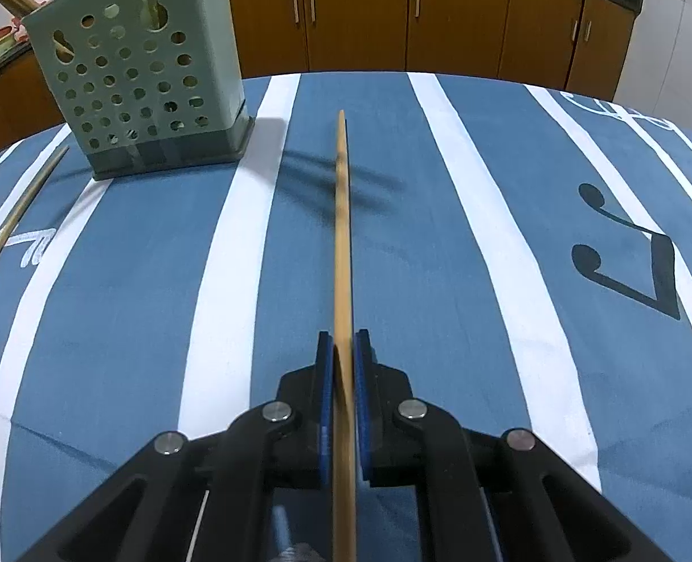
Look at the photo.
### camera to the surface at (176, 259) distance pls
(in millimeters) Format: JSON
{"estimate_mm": 164}

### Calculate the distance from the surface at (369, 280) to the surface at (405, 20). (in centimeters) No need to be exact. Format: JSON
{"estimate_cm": 131}

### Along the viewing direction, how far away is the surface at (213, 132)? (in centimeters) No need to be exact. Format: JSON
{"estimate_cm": 19}

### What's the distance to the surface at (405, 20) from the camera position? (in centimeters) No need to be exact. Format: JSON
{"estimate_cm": 102}

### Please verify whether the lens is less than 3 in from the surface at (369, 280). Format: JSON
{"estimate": false}

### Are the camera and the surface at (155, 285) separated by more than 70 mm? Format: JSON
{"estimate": true}

